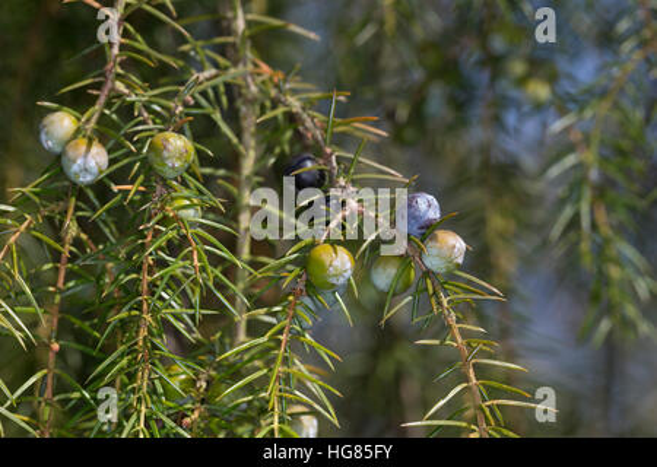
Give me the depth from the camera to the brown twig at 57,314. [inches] roughly 6.1 inches
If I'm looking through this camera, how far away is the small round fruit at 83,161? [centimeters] roughly 14.9 centimeters
